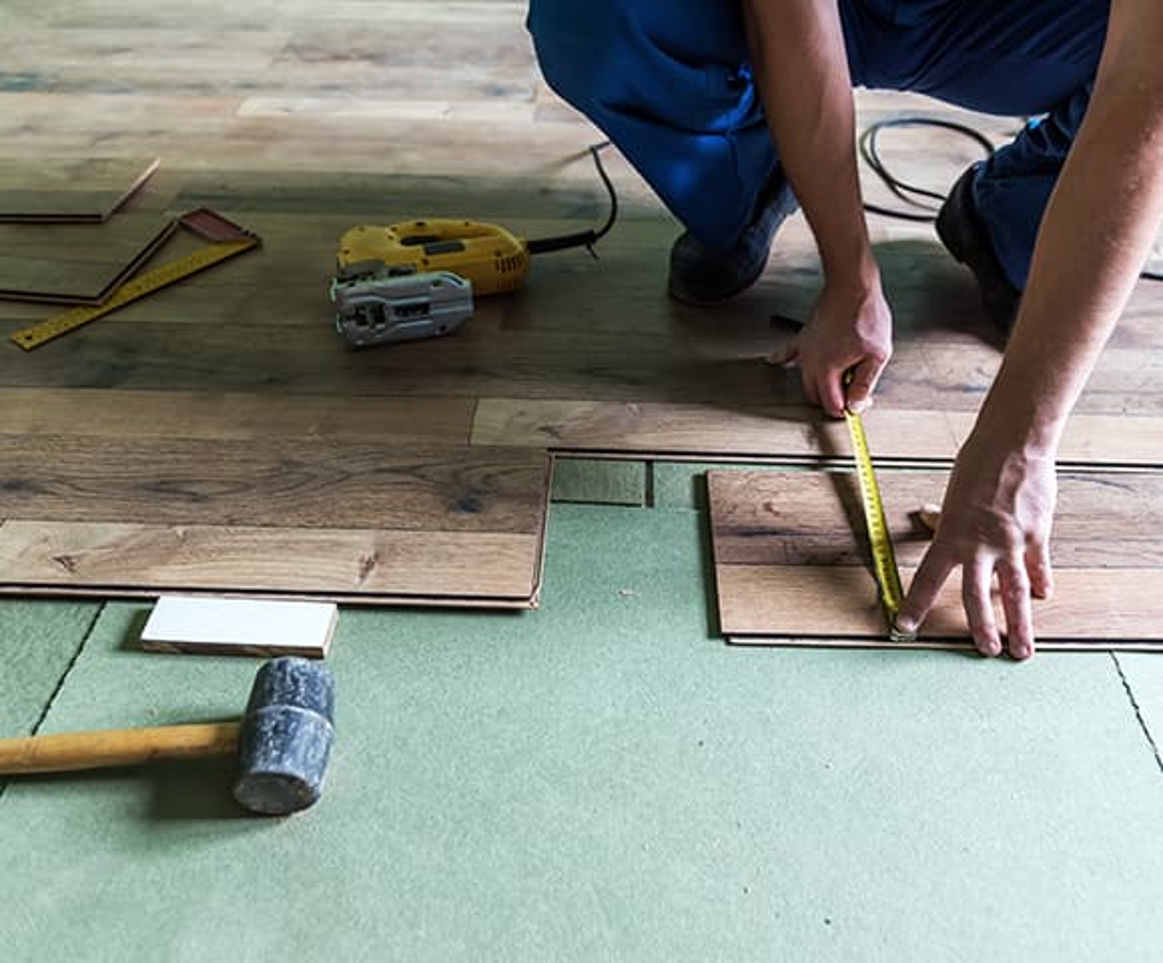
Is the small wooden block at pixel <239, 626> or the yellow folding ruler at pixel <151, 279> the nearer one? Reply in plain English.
Out of the small wooden block at pixel <239, 626> and the yellow folding ruler at pixel <151, 279>, closest to the camera is the small wooden block.
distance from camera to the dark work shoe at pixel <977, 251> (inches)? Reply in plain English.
From where the picture was taken, the dark work shoe at pixel <977, 251> is about 65.3in away.
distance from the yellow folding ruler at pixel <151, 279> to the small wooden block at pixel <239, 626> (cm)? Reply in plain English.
The straight-line distance between the yellow folding ruler at pixel <151, 279> and the small wooden block at pixel <239, 626> is 55.4cm.
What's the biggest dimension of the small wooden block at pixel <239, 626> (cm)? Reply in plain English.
Tip to tip, the small wooden block at pixel <239, 626> measures about 16.2cm.
